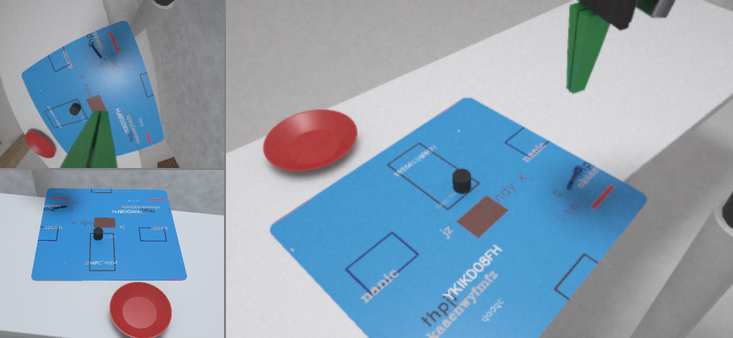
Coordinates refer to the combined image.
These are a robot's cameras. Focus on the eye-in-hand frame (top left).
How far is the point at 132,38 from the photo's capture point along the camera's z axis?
315 millimetres

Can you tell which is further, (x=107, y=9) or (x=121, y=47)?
(x=107, y=9)

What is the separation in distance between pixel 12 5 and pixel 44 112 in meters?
0.483

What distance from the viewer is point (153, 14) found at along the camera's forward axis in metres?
0.329

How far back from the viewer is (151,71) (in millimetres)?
1047

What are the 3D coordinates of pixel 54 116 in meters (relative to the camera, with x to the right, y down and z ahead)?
(-0.217, 0.123, 0.383)

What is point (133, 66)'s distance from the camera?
335mm

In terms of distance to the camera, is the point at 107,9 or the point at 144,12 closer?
the point at 144,12

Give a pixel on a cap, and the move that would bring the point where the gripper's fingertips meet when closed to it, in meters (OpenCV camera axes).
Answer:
(75, 109), offset (-0.103, 0.046, 0.233)

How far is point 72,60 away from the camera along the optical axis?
0.333m

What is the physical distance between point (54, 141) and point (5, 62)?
40.6 centimetres

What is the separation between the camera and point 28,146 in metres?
1.057

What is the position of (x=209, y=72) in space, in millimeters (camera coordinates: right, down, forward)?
(374, -44, 328)

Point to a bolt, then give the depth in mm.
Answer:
(95, 49), 315 mm

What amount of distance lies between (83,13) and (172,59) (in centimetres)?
57.6

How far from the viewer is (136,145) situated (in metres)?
0.408

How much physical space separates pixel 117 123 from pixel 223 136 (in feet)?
1.418

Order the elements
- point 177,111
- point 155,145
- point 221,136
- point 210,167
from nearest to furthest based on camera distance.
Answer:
1. point 221,136
2. point 210,167
3. point 177,111
4. point 155,145

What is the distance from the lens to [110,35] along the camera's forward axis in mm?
314

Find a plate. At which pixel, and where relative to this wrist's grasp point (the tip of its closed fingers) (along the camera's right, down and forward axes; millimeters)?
(39,145), offset (-337, 262, 318)
